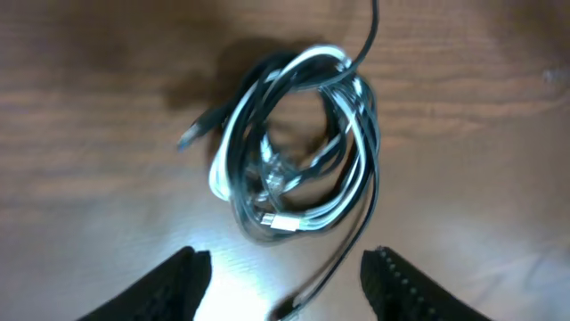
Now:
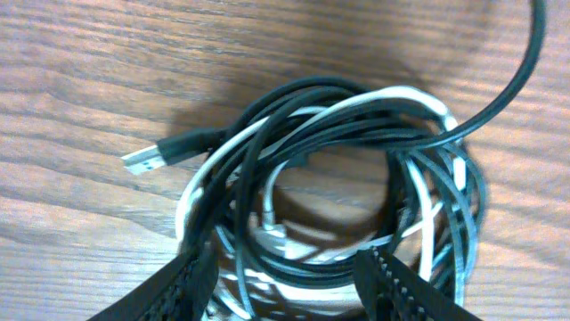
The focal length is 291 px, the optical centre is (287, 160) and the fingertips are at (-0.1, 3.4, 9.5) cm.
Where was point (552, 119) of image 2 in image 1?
[396, 56]
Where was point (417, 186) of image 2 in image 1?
[340, 104]
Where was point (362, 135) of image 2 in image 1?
[302, 84]
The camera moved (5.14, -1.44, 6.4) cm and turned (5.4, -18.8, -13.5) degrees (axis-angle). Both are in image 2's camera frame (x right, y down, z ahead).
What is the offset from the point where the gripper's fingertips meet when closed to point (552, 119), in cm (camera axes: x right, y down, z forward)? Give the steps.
Match in image 1: (396, 56)
Lens distortion: small
With the camera's turn undone = (396, 56) rotated by (-5.4, 18.8, 13.5) degrees = (544, 113)
Parallax in x = 544 - 552 = -8 px, too small to triangulate
Estimated depth ≈ 14.4 cm
Right of the camera ≈ 13.3 cm
Down from the camera ≈ -2.1 cm
From the fingertips = (right, down, depth) - fingertips = (13.3, -2.1, 14.4) - (-0.1, 3.4, 9.5) = (13.4, -5.5, 4.9) cm
Between the fingers? no
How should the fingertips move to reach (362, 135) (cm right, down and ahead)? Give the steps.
Match in image 1: (302, 84)
Lens distortion: small
With the camera's turn undone = (302, 84) rotated by (-5.4, 18.8, 13.5) degrees = (417, 125)
Parallax in x = 417 - 362 = 55 px
Pixels from centre = 417 - 287 = 130 px
Depth = (focal length × move right - pixels from centre × move ahead) / parallax = (291 × 5.14 - 130 × 6.4) / 55 = (1495.74 - 832) / 55 = 663.74 / 55 = 12.1 cm
Right of the camera = (x - centre x) × depth / focal length = (362 - 287) × 12.1 / 291 = 3.1 cm
Down from the camera = (y - centre y) × depth / focal length = (135 - 160) × 12.1 / 291 = -1.0 cm
From the fingertips = (right, down, depth) - fingertips = (3.1, -1.0, 12.1) - (-0.1, 3.4, 9.5) = (3.2, -4.4, 2.6) cm
Between the fingers? no
